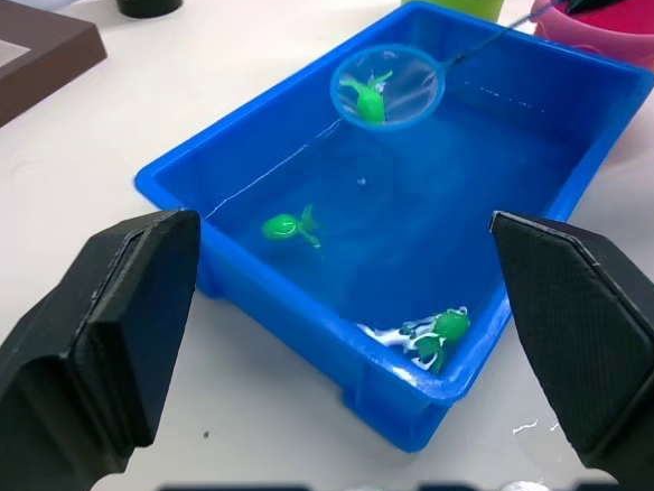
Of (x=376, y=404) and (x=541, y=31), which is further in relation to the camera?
(x=541, y=31)

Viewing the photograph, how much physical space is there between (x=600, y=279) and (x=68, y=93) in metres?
0.476

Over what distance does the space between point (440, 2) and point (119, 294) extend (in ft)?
1.401

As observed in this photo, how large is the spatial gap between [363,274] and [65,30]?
37.5 centimetres

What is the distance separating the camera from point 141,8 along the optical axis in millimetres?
489

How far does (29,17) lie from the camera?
0.427 metres

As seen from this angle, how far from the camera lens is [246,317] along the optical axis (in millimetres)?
247

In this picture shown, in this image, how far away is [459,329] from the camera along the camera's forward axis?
0.721ft

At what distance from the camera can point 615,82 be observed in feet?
0.986

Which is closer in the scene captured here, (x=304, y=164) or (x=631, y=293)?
(x=631, y=293)

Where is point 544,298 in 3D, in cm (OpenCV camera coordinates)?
(3.9, 1.0, 7.9)

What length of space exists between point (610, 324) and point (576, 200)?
0.590ft

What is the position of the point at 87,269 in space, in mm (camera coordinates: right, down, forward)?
(-35, 4, 64)

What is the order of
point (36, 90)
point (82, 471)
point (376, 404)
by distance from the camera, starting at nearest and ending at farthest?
1. point (82, 471)
2. point (376, 404)
3. point (36, 90)

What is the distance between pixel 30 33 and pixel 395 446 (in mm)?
474

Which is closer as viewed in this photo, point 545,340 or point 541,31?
point 545,340

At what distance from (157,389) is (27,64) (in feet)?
1.375

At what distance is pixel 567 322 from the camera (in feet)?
0.238

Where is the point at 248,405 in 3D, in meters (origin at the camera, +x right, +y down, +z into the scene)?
(-0.040, 0.080, 0.219)

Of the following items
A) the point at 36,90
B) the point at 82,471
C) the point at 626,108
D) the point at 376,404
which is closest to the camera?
the point at 82,471

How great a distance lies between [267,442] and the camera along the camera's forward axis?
0.209 m

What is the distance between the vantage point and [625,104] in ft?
0.903

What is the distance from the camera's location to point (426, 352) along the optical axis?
22.0 cm
